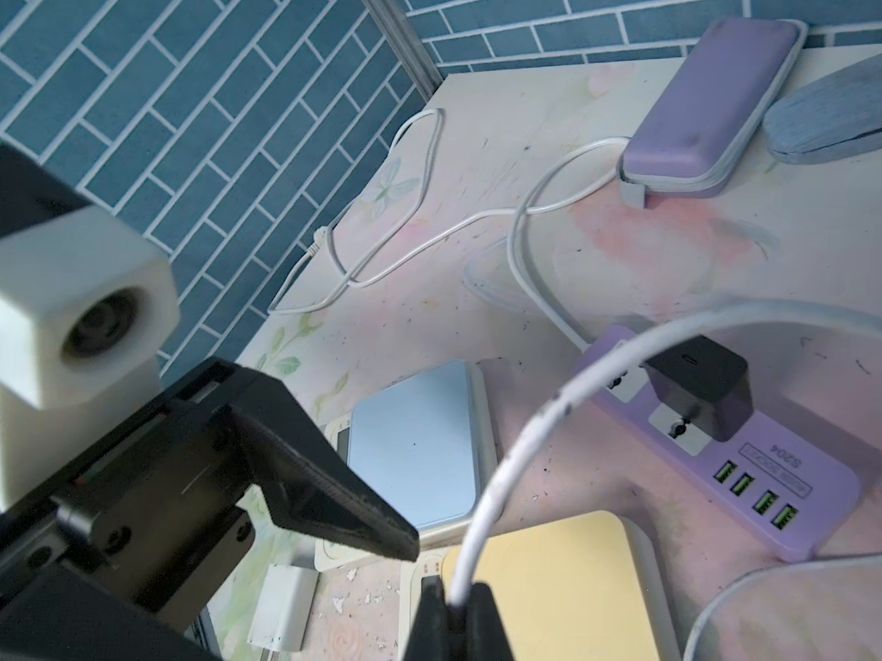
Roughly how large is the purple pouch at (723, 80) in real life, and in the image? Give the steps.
Actual size ≈ 16.1 cm
Edges: (659, 194), (759, 19)
Size in the image = √((759 − 659)² + (194 − 19)²) = 202 px
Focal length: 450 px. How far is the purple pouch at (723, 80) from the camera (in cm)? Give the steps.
Depth = focal length × actual size / size in the image = 450 × 16.1 / 202 = 35.9 cm
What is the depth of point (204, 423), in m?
0.14
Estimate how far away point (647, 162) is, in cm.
36.0
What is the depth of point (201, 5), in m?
0.56
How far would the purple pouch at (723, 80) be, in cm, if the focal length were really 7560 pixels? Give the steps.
Depth = focal length × actual size / size in the image = 7560 × 16.1 / 202 = 602.6 cm
